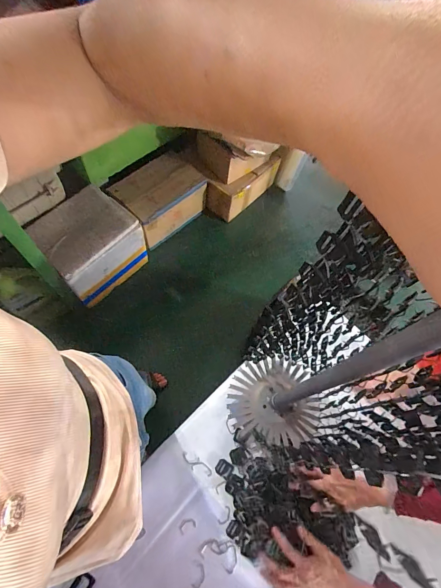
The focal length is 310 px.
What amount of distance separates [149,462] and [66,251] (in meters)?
0.865

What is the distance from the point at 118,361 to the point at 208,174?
1225mm

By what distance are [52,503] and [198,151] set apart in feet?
5.019

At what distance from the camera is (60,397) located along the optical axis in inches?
9.53

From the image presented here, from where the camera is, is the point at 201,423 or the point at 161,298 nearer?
the point at 201,423

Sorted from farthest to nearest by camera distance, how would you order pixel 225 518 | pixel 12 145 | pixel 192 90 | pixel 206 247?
1. pixel 206 247
2. pixel 225 518
3. pixel 192 90
4. pixel 12 145

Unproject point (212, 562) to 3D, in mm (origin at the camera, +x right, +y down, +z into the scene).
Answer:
(-15, 517, 603)

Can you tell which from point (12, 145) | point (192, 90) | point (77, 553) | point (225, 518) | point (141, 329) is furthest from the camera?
point (141, 329)

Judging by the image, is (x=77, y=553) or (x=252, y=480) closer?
(x=77, y=553)

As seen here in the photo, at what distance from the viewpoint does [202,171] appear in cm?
158.8

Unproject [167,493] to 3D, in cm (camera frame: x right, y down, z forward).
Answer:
(-10.9, 41.0, 64.5)

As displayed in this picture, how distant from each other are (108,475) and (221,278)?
1.264 metres

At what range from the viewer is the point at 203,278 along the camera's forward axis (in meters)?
1.617

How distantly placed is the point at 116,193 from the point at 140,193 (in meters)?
0.110

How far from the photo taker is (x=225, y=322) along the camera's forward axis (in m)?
1.475

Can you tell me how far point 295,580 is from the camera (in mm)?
572

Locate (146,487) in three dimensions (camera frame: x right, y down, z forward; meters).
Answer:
(-0.152, 0.398, 0.646)

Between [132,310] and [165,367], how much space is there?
307 millimetres

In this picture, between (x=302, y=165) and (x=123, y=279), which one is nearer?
(x=123, y=279)

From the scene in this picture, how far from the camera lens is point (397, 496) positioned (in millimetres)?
581

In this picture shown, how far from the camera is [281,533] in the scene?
23.73 inches

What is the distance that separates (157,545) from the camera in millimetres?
607

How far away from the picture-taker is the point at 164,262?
163.7 cm
